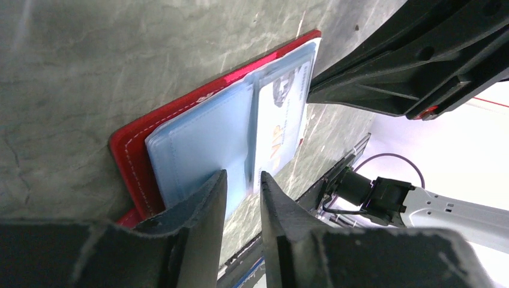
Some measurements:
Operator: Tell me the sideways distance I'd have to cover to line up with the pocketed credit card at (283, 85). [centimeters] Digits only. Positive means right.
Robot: +2.4
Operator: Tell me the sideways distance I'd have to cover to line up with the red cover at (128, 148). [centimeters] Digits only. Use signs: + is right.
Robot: -4.0
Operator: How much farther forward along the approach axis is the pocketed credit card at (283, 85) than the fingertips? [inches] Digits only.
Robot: 1.8
